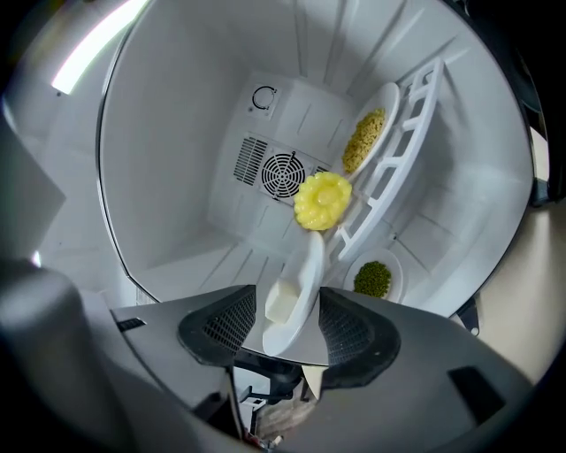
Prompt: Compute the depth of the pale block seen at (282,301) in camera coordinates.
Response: 12.5 centimetres from the camera.

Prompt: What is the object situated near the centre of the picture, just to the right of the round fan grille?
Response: It is a yellow, ring-shaped object with a lobed outline, resembling a flower or a pineapple slice.

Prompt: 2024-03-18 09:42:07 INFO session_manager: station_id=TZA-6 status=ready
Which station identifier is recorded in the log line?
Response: TZA-6

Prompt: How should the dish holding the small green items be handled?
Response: It should be kept level and moved slowly so that the small green pieces do not spill.

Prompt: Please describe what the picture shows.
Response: A wide-angle view from above a gripper shows the inside of a light grey container with a fan grille, a white rack, a yellow lobed object, and white dishes holding small yellowish and green pieces and a pale block.

